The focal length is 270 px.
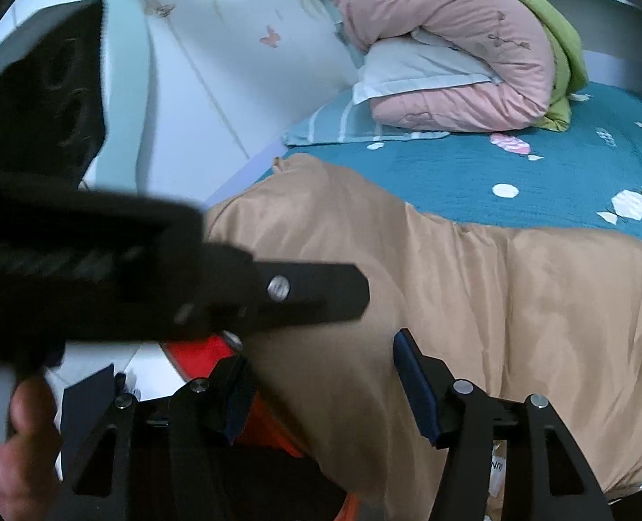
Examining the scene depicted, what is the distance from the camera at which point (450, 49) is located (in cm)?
42.6

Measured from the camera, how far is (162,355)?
49.0 centimetres

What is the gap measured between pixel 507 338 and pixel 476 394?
153 mm

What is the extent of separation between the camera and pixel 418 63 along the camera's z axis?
0.473 m

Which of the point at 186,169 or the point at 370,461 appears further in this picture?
the point at 186,169

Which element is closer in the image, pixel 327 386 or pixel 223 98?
pixel 327 386

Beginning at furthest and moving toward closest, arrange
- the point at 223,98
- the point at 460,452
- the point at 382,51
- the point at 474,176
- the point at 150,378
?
the point at 223,98
the point at 382,51
the point at 150,378
the point at 474,176
the point at 460,452

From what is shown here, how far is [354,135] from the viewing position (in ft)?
2.255

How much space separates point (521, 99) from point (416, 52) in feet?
0.864

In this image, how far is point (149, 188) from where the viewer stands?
536 millimetres

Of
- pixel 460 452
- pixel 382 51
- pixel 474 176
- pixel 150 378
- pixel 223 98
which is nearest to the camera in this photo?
pixel 460 452

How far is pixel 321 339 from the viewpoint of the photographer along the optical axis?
0.327ft

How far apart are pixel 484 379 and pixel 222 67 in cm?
87.7

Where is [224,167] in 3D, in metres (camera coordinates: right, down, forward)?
(-0.263, -0.254, 0.682)

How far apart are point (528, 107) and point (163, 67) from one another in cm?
84.6

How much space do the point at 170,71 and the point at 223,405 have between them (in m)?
0.771

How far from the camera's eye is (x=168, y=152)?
0.553 metres

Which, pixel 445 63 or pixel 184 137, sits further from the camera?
pixel 184 137

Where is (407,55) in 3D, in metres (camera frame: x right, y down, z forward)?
(0.198, -0.483, 0.481)

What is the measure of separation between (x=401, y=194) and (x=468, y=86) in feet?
1.036

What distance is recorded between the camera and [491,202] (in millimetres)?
345

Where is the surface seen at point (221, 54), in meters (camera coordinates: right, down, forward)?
(-0.292, -0.601, 0.584)

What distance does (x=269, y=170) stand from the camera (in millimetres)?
770
